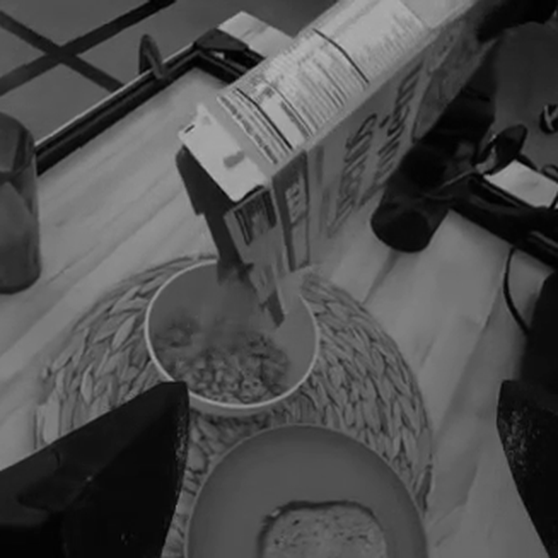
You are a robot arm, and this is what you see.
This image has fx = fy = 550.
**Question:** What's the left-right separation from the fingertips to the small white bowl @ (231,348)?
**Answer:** 7.5 centimeters left.

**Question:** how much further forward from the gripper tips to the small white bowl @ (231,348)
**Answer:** Roughly 36.0 centimeters.

